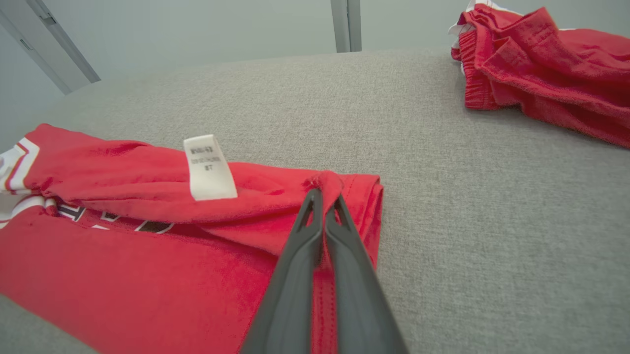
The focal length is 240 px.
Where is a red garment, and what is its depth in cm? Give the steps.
Pixel: (548, 69)
Opposite edges: (534, 117), (556, 27)
Span in the image = sqrt((556 - 534)**2 + (117 - 27)**2) = 93 px
Actual span ~ 5.9 cm
Distance = focal length * actual span / span in the image = 240 * 5.9 / 93 = 15.2 cm
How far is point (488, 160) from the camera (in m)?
0.16
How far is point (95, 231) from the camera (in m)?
0.17
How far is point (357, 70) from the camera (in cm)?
28.2
